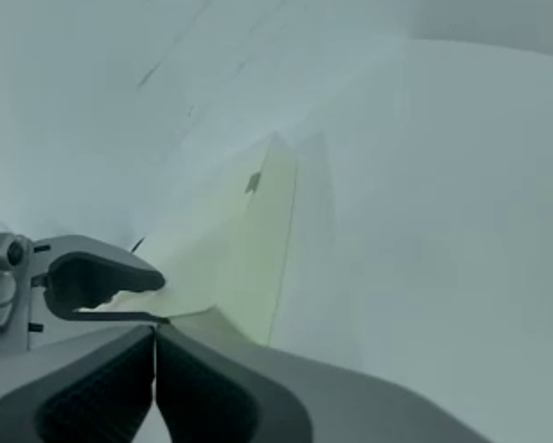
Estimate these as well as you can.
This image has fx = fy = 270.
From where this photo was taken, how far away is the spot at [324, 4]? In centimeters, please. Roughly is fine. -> 45 centimeters
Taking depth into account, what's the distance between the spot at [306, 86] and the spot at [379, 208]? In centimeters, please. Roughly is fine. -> 40 centimeters
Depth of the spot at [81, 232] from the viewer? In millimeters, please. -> 839 millimeters
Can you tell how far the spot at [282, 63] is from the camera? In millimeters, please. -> 516 millimeters
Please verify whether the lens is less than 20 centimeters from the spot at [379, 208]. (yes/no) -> no
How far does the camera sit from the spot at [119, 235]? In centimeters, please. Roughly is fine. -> 82 centimeters
